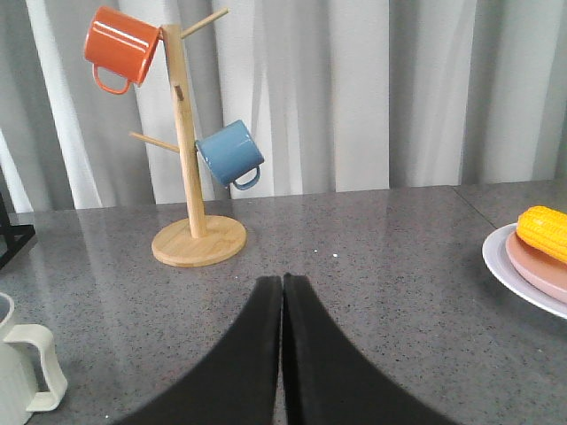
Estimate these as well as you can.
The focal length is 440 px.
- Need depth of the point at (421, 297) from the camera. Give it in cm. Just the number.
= 48.7
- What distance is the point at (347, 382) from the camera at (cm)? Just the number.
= 6.7
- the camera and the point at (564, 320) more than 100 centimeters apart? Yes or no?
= no
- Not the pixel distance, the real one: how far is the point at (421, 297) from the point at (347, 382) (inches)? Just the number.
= 17.7
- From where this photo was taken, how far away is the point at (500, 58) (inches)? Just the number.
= 27.9
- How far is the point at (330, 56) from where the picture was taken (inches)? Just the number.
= 27.4
